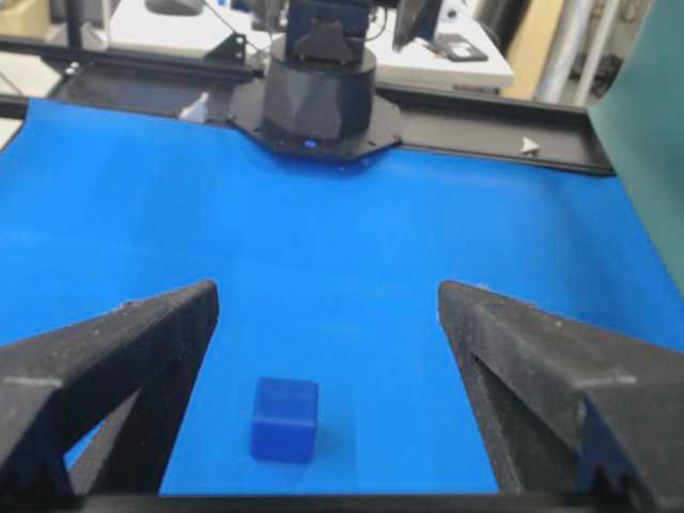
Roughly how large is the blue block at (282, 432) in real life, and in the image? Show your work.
Real span ≈ 5.3 cm
Edges: (280, 461), (288, 380)
Apparent span = √((288 - 280)² + (461 - 380)²) = 81 px
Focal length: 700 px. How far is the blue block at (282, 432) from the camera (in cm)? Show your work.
Depth = focal length · real span / apparent span = 700 · 5.3 / 81 = 45.8 cm
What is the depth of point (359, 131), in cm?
78.7
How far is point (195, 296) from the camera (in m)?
0.140
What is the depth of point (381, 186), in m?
0.741
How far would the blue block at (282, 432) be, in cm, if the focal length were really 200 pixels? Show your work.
Depth = focal length · real span / apparent span = 200 · 5.3 / 81 = 13.1 cm
